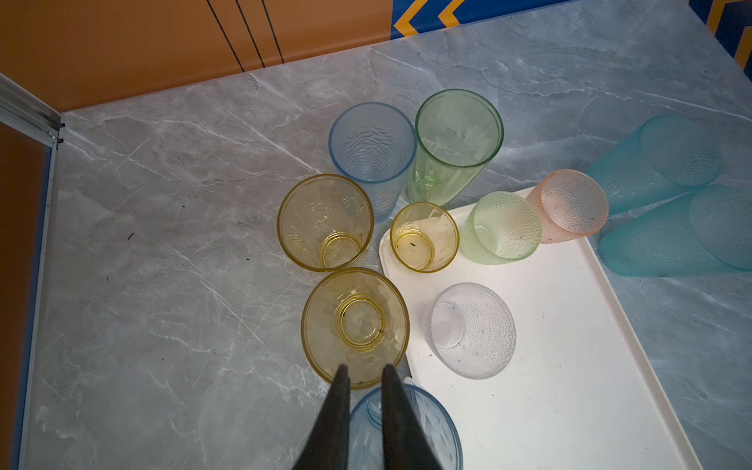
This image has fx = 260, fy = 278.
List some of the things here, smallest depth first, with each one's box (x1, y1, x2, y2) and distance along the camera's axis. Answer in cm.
1. clear blue cup: [586, 115, 721, 215], 26.9 cm
2. white tray: [380, 231, 701, 470], 30.8 cm
3. yellow glass cup: [390, 202, 459, 273], 35.2 cm

